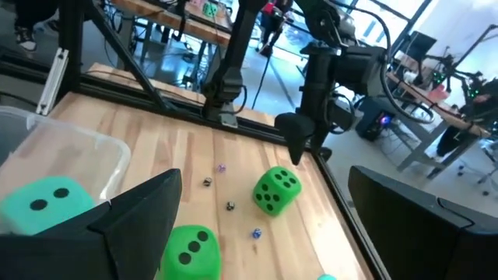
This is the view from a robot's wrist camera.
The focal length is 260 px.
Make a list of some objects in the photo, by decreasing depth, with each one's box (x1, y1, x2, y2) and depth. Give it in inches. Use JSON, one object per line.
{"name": "black monitor", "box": [399, 31, 437, 61], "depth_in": 147.9}
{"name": "clear plastic bin", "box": [0, 107, 131, 234], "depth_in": 17.3}
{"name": "green foam die", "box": [160, 225, 222, 280], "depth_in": 13.7}
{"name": "teal foam die", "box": [0, 177, 95, 235], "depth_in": 12.2}

